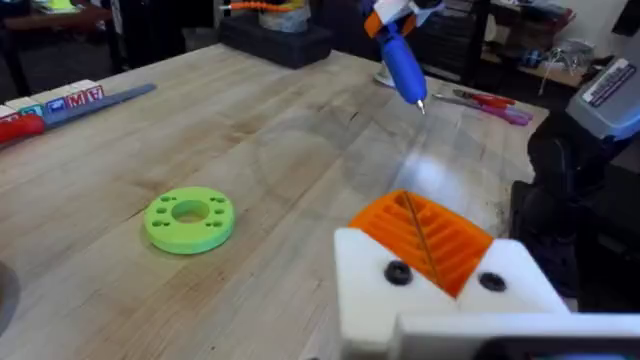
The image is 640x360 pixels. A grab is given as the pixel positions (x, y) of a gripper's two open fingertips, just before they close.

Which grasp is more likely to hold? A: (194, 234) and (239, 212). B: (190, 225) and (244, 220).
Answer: B

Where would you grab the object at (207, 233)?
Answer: [[190, 219], [203, 268]]

